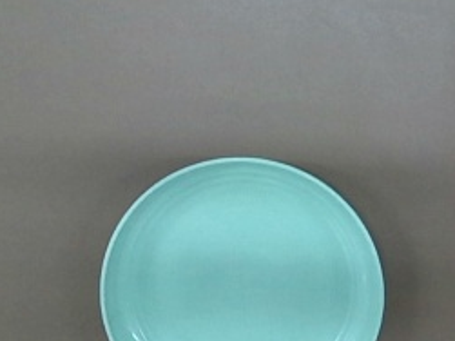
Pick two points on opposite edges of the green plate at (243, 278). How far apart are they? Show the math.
True span ≈ 19.7 cm
Opposite edges: (102, 293), (383, 293)
Apparent span = 383 - 102 = 281 px
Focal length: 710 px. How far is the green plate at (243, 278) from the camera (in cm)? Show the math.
Distance = focal length * true span / apparent span = 710 * 19.7 / 281 = 49.8 cm
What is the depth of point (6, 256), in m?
0.516
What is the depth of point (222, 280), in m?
0.511
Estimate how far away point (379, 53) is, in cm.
49.0
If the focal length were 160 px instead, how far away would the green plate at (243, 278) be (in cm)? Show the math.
Distance = focal length * true span / apparent span = 160 * 19.7 / 281 = 11.2 cm
